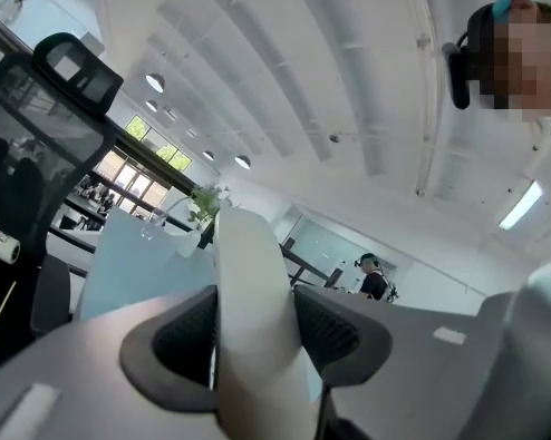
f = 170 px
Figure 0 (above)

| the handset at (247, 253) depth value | 0.11 meters |
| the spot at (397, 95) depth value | 1.78 meters |
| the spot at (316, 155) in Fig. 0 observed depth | 4.33 meters |
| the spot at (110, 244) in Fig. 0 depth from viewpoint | 0.33 meters |
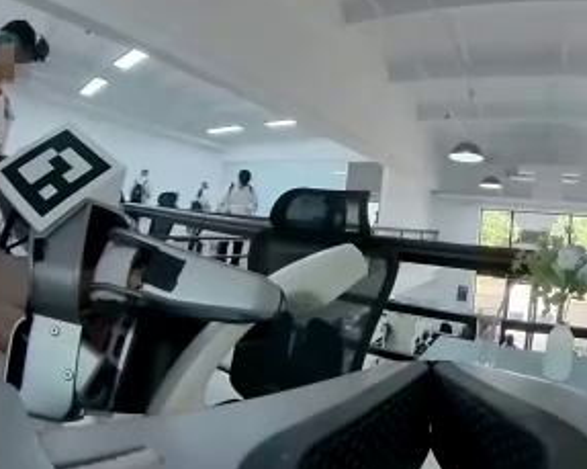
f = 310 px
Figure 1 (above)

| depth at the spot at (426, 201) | 6.31 meters |
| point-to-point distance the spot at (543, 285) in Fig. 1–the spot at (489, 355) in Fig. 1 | 0.20 meters |
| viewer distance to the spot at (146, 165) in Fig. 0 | 0.58 meters |
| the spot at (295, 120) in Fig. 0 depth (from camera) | 3.65 meters |
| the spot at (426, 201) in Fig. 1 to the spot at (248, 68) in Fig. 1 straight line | 4.72 meters |
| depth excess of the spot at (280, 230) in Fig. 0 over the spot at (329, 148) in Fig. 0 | 1.11 meters |
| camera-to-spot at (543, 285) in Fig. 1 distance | 0.50 meters |
